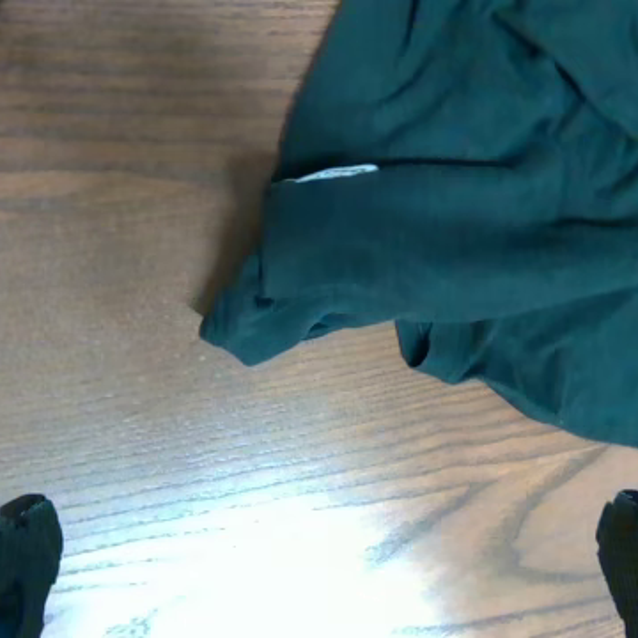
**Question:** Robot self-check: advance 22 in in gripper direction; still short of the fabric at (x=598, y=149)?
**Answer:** no

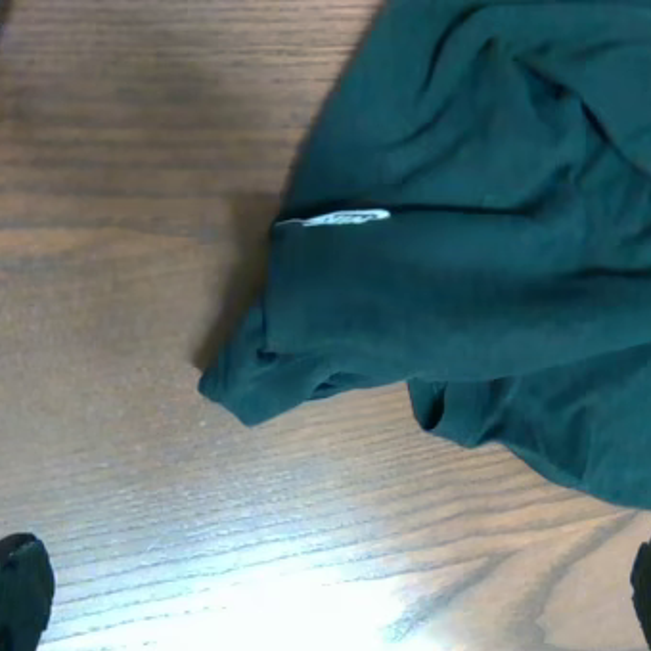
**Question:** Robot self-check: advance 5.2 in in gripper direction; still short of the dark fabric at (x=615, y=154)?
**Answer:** yes

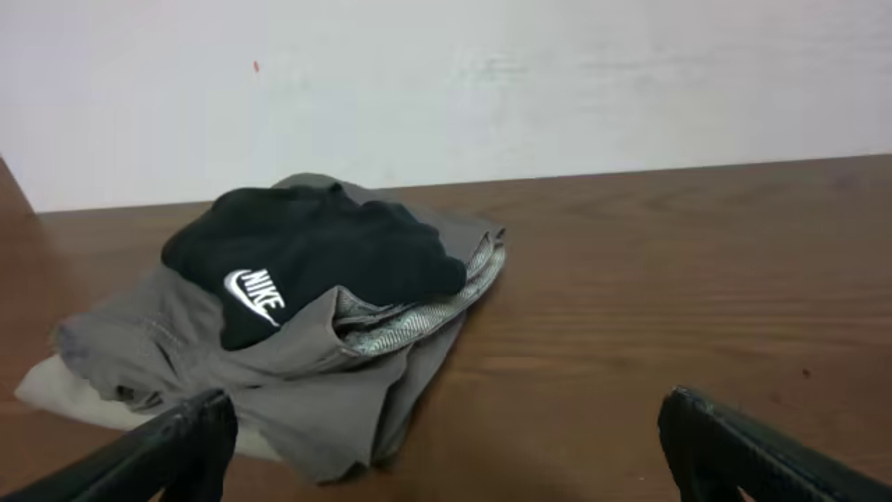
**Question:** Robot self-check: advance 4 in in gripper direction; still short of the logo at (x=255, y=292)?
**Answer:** yes

